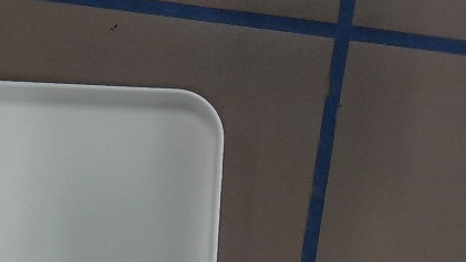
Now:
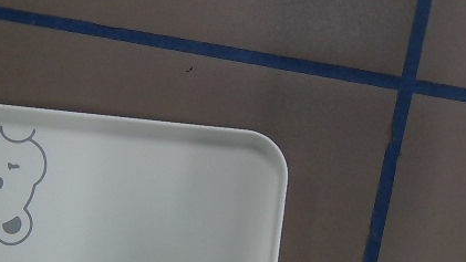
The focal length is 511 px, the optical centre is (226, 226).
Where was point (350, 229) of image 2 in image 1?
[292, 187]
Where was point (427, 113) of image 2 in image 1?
[366, 61]
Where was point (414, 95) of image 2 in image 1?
[351, 43]
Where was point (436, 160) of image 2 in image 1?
[377, 110]
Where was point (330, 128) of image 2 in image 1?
[266, 83]
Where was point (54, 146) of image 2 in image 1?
out of view
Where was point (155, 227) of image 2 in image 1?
[90, 198]
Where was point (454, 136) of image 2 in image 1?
[394, 84]
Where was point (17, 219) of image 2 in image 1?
out of view
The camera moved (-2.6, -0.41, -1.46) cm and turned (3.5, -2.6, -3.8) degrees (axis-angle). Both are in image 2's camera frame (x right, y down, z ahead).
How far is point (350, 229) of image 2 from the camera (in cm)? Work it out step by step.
Match in image 1: (292, 187)
Lens distortion: small
Corrected for the turn = (292, 187) rotated by (-3.5, 2.6, 3.8) degrees = (317, 223)
Parallax in x = 317 - 350 = -33 px
Pixels from centre = 317 - 226 = 91 px
Depth = (focal length × move right - pixels from centre × move ahead) / parallax = (511 × (-2.6) - 91 × (-1.46)) / (-33) = (-1328.6 - (-132.86)) / (-33) = -1195.74 / (-33) = 36.2 cm
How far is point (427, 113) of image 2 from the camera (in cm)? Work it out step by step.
Match in image 1: (366, 61)
Lens distortion: small
Corrected for the turn = (366, 61) rotated by (-3.5, 2.6, 3.8) degrees = (398, 103)
Parallax in x = 398 - 427 = -29 px
Pixels from centre = 398 - 226 = 172 px
Depth = (focal length × move right - pixels from centre × move ahead) / parallax = (511 × (-2.6) - 172 × (-1.46)) / (-29) = (-1328.6 - (-251.12)) / (-29) = -1077.48 / (-29) = 37.2 cm
